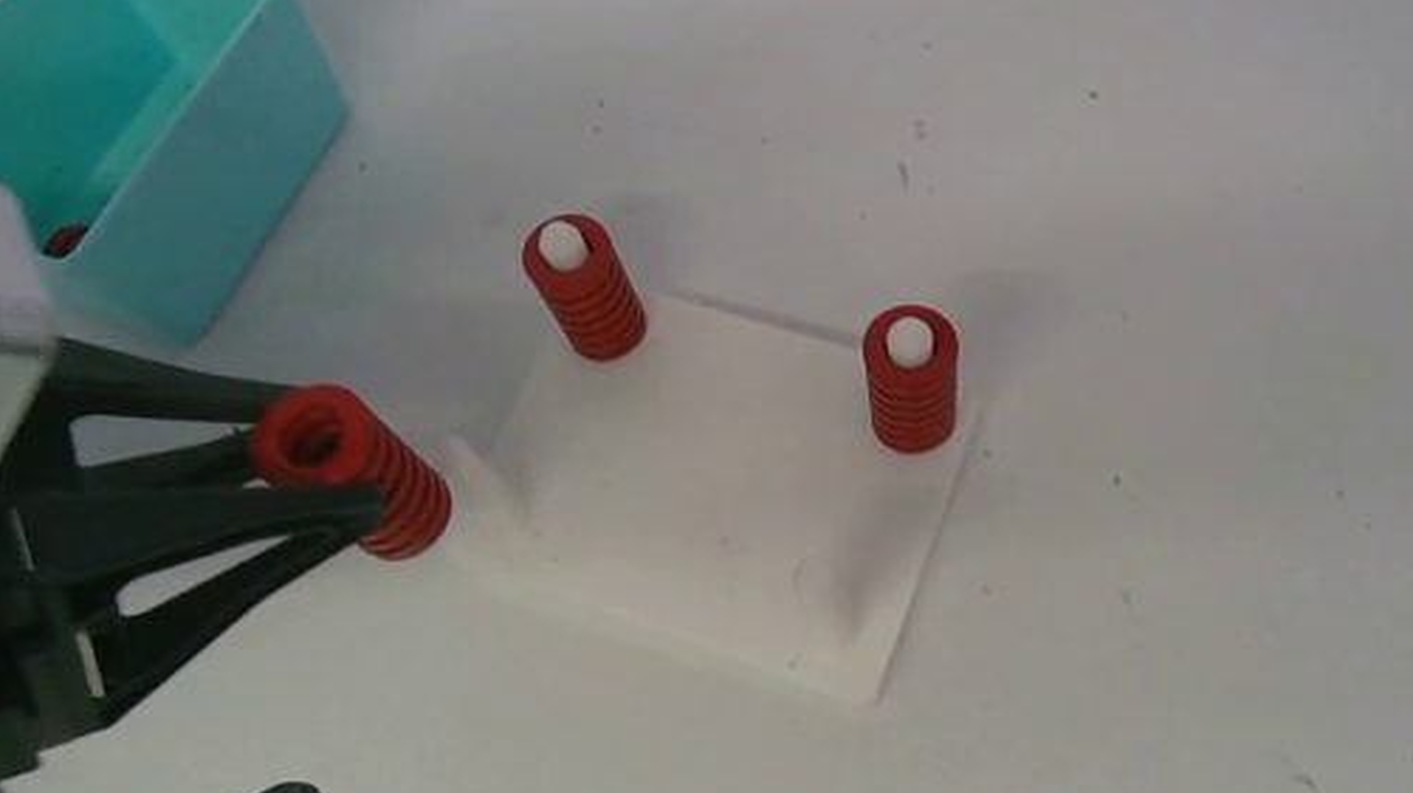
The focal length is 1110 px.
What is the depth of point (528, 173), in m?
0.47
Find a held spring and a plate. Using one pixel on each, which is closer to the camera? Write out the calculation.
Held spring: pixel (353, 472), depth ≈ 27.2 cm
Plate: pixel (726, 500), depth ≈ 39.4 cm
Compare the depths: 27.2 < 39.4
Answer: held spring
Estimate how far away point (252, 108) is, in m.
0.43
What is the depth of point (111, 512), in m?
0.23
